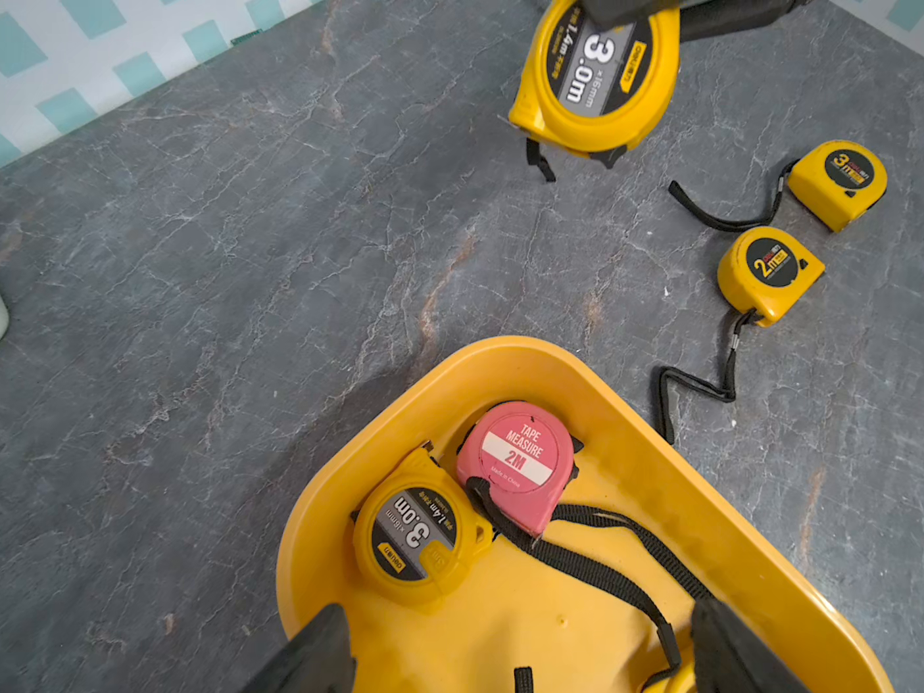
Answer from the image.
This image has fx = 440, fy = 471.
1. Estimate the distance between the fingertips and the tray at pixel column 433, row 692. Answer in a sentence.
The Euclidean distance from the gripper fingertips to the tray at pixel column 433, row 692 is 15.2 centimetres.
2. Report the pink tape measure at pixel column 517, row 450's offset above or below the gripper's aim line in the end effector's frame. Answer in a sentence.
The up/down offset of the pink tape measure at pixel column 517, row 450 from the tool axis, in gripper coordinates, is 4.8 centimetres down.
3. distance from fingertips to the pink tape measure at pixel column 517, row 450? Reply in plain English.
Straight-line range from the fingertips to the pink tape measure at pixel column 517, row 450: 14.0 centimetres.
